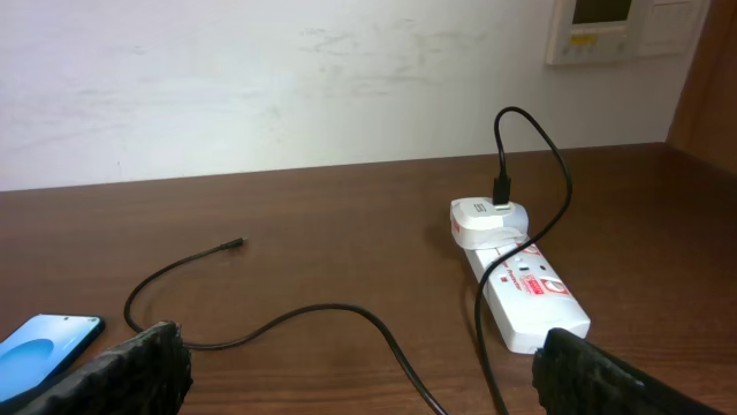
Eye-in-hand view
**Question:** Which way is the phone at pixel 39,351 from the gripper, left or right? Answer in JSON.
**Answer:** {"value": "left"}

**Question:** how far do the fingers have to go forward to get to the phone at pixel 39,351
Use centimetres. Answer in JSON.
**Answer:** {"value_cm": 15.4}

